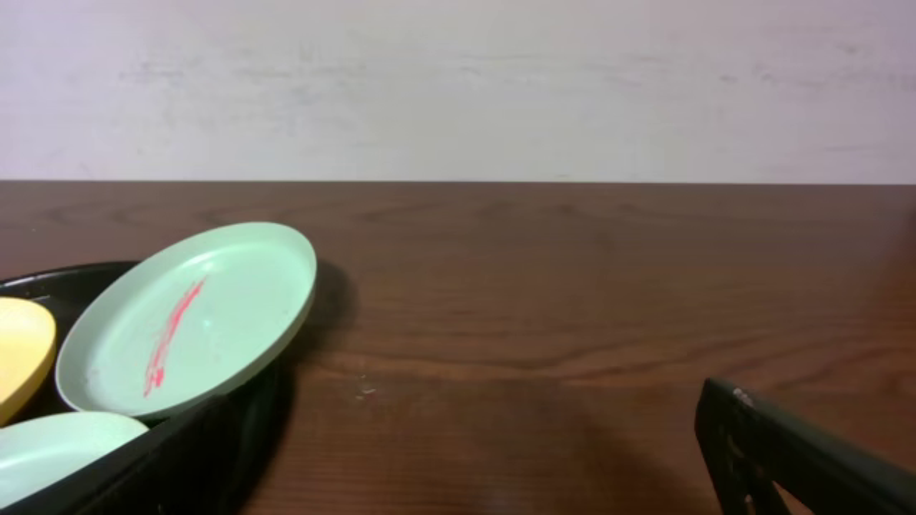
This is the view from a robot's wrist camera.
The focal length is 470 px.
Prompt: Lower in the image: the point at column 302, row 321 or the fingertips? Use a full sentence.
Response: The fingertips are lower in the image.

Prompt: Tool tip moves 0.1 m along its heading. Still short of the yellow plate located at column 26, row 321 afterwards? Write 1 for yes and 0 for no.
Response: 1

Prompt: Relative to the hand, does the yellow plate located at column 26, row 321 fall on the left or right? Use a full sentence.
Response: The lateral correction needed for the yellow plate located at column 26, row 321 is to the left.

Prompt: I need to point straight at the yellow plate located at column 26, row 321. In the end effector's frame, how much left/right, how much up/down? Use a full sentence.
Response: Aligning the claw with the yellow plate located at column 26, row 321 in the tool frame takes 0.328 m left and 0.120 m down.

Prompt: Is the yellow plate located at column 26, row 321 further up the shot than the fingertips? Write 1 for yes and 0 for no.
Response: 1.

